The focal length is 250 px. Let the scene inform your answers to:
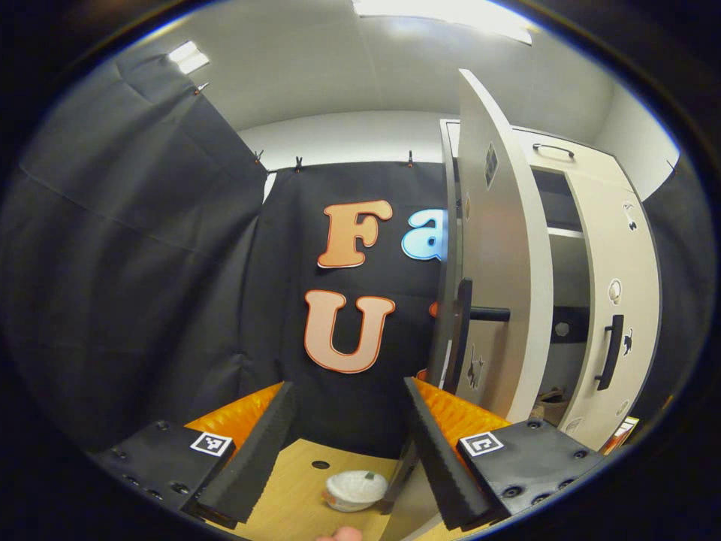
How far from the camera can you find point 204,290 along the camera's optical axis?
64.8cm

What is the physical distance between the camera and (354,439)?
0.718 m

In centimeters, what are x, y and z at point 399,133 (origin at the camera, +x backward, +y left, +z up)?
(-118.2, -24.0, 90.9)

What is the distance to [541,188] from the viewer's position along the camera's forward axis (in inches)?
16.33

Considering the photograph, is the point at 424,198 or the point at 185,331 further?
the point at 424,198

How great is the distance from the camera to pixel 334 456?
25.31 inches

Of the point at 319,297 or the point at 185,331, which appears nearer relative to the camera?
the point at 185,331

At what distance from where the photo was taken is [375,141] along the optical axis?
1.202m

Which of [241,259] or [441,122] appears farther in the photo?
[241,259]

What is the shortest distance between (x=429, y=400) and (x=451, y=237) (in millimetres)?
306

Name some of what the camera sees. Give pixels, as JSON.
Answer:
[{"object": "shoe cabinet", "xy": [613, 225]}, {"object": "wooden floor", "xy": [291, 481]}]

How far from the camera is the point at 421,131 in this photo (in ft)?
3.806

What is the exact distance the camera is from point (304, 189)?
101.8 cm

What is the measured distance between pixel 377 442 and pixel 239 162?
4.438 feet

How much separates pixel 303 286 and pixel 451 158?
68.9cm

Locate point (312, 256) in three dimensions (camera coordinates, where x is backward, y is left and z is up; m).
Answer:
(-0.893, 0.180, 0.060)

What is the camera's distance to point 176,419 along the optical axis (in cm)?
43.2

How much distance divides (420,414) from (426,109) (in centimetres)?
197.2
